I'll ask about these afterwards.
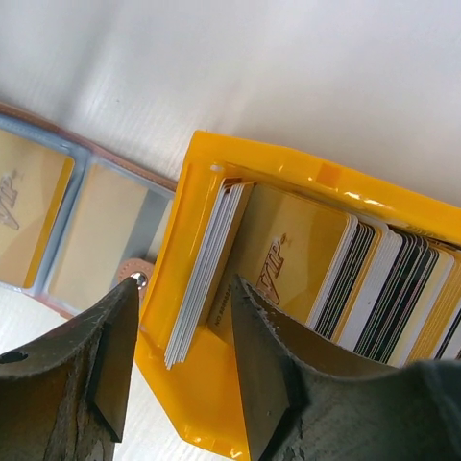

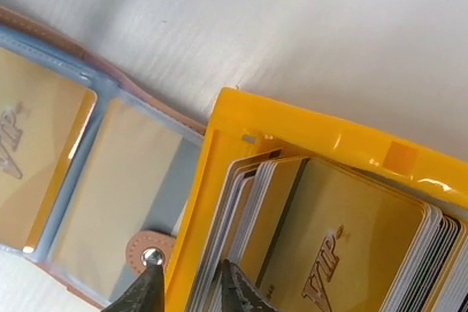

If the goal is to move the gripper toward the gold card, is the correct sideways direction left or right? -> left
